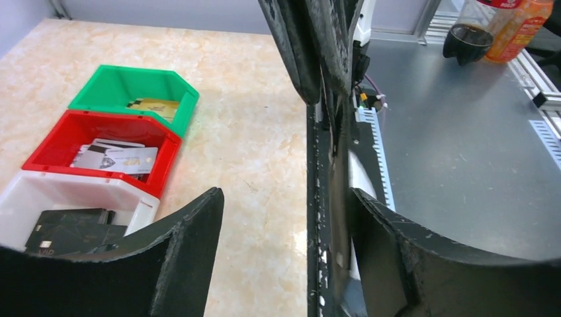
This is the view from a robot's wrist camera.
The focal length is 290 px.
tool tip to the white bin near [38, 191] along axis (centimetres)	14.4
